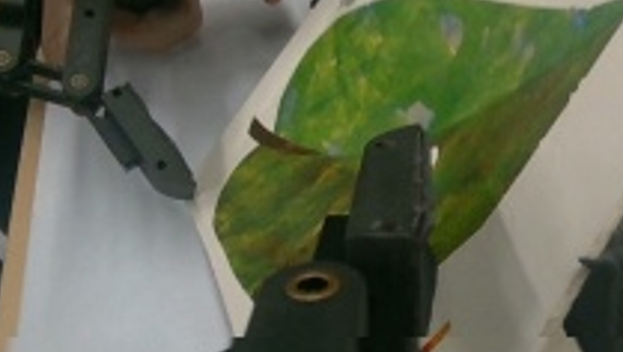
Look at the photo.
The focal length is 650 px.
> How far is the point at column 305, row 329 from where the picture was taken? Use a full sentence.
The camera is separated from the point at column 305, row 329 by 6.7 centimetres.
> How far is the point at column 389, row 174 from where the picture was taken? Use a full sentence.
The camera is separated from the point at column 389, row 174 by 9.3 centimetres.
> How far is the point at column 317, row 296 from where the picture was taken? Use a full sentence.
The camera is separated from the point at column 317, row 296 by 7.2 centimetres.
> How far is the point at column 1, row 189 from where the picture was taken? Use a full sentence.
The camera is separated from the point at column 1, row 189 by 50.2 centimetres.
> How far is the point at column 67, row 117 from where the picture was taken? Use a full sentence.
The camera is separated from the point at column 67, row 117 by 33.4 centimetres.
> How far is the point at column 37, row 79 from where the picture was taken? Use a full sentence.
The camera is separated from the point at column 37, row 79 by 23.2 centimetres.
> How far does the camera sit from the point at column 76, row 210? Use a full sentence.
The point at column 76, row 210 lies at roughly 28.3 centimetres from the camera.
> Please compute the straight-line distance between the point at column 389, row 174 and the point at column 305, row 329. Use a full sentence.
The real-world distance between the point at column 389, row 174 and the point at column 305, row 329 is approximately 3.3 centimetres.
